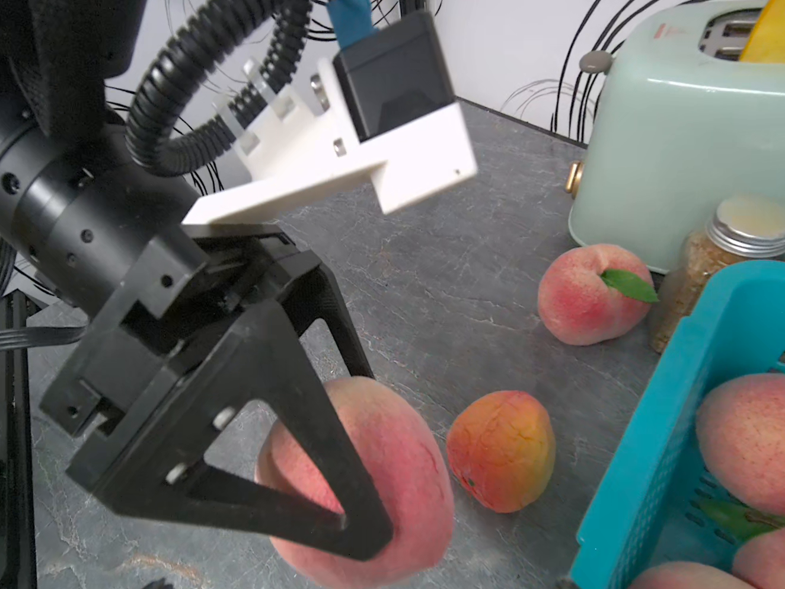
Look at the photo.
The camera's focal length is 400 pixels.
(1) A robot ignoring depth compares the image sizes of the pink-red round toy peach at (393,471) and the leafed peach at (592,299). Would it overestimate or underestimate the true size of the pink-red round toy peach at (393,471) relative to the leafed peach at (592,299)?
A) overestimate
B) underestimate
Solution: A)
(2) Compared with the leafed peach at (592,299), which side edge of the frame is the pink-red round toy peach at (393,471) closer to, right or left?
A) right
B) left
Solution: B)
(3) Is `depth(the pink-red round toy peach at (393,471)) - depth(the leafed peach at (592,299))` negative or positive?
A) positive
B) negative
Solution: B)
(4) If the robot collected items in top-down order as shown in the photo, which of the leafed peach at (592,299) or the pink-red round toy peach at (393,471) would be collected later?
A) the pink-red round toy peach
B) the leafed peach
Solution: A)
(5) Which direction word would guide someone correctly about where the pink-red round toy peach at (393,471) is relative to the leafed peach at (592,299), left or right?
A) left
B) right
Solution: A)
(6) With y measured upward from the image's bottom edge, which of the leafed peach at (592,299) or the pink-red round toy peach at (393,471) comes first when sorting by y descending?
A) the pink-red round toy peach
B) the leafed peach
Solution: B)
